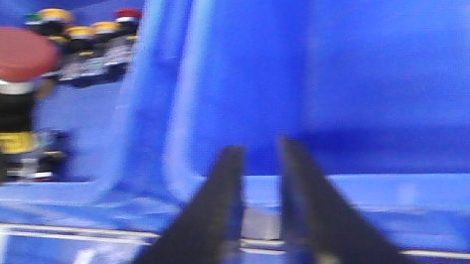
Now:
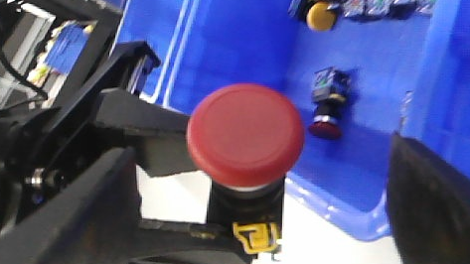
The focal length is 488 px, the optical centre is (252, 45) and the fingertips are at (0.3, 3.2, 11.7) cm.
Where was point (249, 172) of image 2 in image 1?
[15, 69]
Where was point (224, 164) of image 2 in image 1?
out of view
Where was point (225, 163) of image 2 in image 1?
out of view
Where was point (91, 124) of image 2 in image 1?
out of view
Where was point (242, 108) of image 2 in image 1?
[8, 39]
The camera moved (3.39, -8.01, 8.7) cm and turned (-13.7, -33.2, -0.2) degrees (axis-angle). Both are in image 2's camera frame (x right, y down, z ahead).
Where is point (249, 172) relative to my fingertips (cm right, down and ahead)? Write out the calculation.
Same point in image 1: (15, 69)
Lens distortion: small
Without the rotation = (15, 69) rotated by (13.7, 33.2, 0.2) degrees = (315, -49)
Disparity in y = -49 − 172 = -221 px
Pixels from centre = -49 − 45 = -94 px
Depth = (focal length × move down − pixels from centre × move ahead) ÷ disparity = (488 × (-8.01) − (-94) × 8.7) ÷ (-221) = (-3908.88 − (-817.8)) ÷ (-221) = -3091.08 ÷ (-221) = 14.0 cm
Right of the camera = (x − centre x) × depth ÷ focal length = (249 − 252) × 14.0 ÷ 488 = -0.1 cm
Down from the camera = (y − centre y) × depth ÷ focal length = (172 − 45) × 14.0 ÷ 488 = 3.6 cm
Offset = (right, down, depth) − fingertips = (-0.1, 3.6, 14.0) − (0.3, 3.2, 11.7) = (-0.4, 0.4, 2.3) cm
Would the fingertips close on that exact spot? no
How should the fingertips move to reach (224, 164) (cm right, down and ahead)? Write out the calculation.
Same point in image 1: out of view, so can't triangulate
Depth ≈ 14.8 cm
Right of the camera = (x − centre x) × depth ÷ focal length = (224 − 252) × 14.8 ÷ 488 = -0.8 cm
Down from the camera = (y − centre y) × depth ÷ focal length = (164 − 45) × 14.8 ÷ 488 = 3.6 cm
Offset = (right, down, depth) − fingertips = (-0.8, 3.6, 14.8) − (0.3, 3.2, 11.7) = (-1.1, 0.4, 3.1) cm
Would the fingertips close on that exact spot? no
